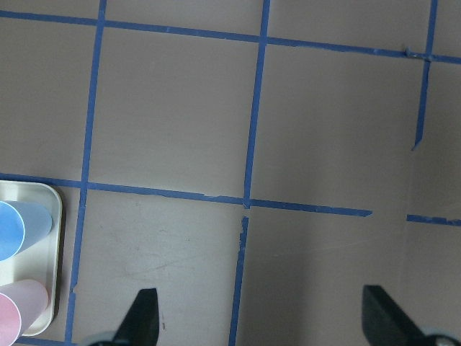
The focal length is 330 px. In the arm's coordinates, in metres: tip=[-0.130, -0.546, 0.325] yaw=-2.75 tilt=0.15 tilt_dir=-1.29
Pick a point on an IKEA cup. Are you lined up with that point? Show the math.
IKEA cup: at (26, 221)
Spot straight below the gripper: (239, 222)
Error right in the image ≈ -0.266 m
Error up in the image ≈ 0.014 m
Image right, in the arm's axes = (cos(yaw), sin(yaw)) = (cos(-2.75), sin(-2.75)) = (-0.924, -0.382)
Image up, in the arm's axes = (-sin(yaw), cos(yaw)) = (0.382, -0.924)
Move = error right * image right + error up * image up = -0.266 * (-0.924, -0.382) + 0.014 * (0.382, -0.924) = (0.251, 0.089) m
Target = tip + move = (-0.130, -0.546) + (0.251, 0.089) = (0.121, -0.457) m
Length of the move = sqrt(0.251^2 + 0.089^2) = 0.266 m
Lined up (within 0.02 m)? 0.266 >= 0.02, so no
